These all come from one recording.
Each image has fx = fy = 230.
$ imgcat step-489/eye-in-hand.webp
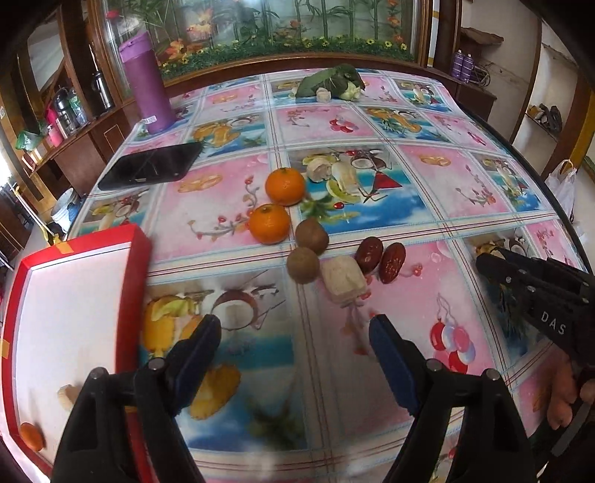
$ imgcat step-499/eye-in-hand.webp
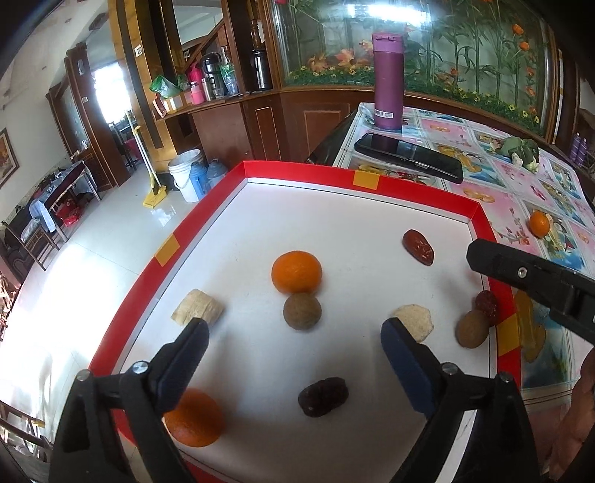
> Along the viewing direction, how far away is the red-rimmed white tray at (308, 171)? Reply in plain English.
Looks like 0.222 metres.
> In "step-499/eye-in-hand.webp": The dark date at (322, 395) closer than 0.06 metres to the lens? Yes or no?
No.
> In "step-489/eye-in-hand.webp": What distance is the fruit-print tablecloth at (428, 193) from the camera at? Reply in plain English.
The camera is 0.204 metres from the fruit-print tablecloth at (428, 193).
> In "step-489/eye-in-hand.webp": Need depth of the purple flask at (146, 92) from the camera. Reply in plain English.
I'd say 0.269 metres.
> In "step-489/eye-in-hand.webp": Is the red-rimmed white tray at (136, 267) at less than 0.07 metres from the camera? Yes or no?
No.
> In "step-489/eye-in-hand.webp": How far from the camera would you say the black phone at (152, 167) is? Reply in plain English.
Maybe 0.244 metres.
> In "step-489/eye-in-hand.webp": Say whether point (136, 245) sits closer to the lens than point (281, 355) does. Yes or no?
No.
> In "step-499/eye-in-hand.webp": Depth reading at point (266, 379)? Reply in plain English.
Looks like 0.117 metres.
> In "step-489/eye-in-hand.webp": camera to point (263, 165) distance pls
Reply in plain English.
Looks like 0.235 metres.
